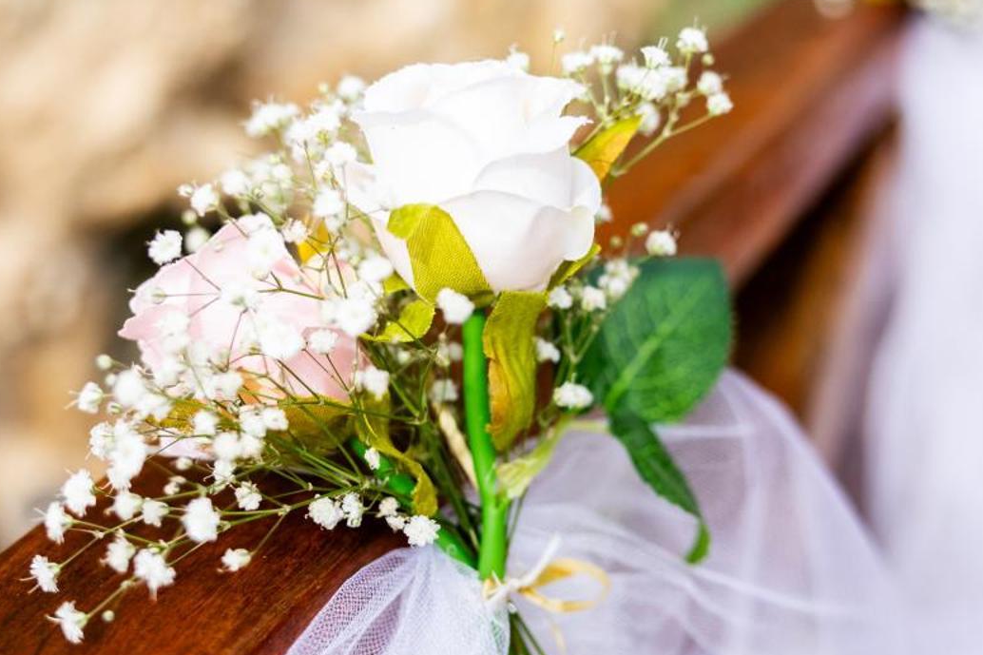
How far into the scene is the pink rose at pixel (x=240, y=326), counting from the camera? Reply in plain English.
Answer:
From where the picture was taken, the pink rose at pixel (x=240, y=326) is about 0.430 metres away.
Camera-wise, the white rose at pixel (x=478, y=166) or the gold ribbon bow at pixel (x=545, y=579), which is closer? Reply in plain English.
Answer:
The white rose at pixel (x=478, y=166) and the gold ribbon bow at pixel (x=545, y=579) differ in depth, and the closer of them is the white rose.
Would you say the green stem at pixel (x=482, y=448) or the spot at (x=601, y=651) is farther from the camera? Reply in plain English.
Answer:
As for the green stem at pixel (x=482, y=448) and the spot at (x=601, y=651), the farther away is the spot at (x=601, y=651).
